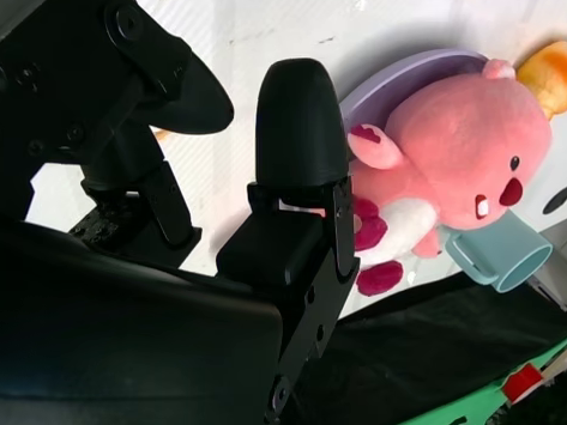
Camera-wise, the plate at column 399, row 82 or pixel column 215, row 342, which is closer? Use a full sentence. When the plate at column 399, row 82 and pixel column 215, row 342 are compared by distance to the camera, the closer is pixel column 215, row 342.
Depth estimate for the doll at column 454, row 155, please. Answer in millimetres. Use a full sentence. In this image, the depth of the doll at column 454, row 155 is roughly 301 mm.
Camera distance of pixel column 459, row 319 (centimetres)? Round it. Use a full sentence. Measured from the camera, pixel column 459, row 319 is 102 cm away.
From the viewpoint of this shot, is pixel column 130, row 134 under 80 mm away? No
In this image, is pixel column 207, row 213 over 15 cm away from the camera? Yes
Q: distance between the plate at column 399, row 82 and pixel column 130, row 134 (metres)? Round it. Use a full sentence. The direct distance between the plate at column 399, row 82 and pixel column 130, row 134 works out to 0.25 m.
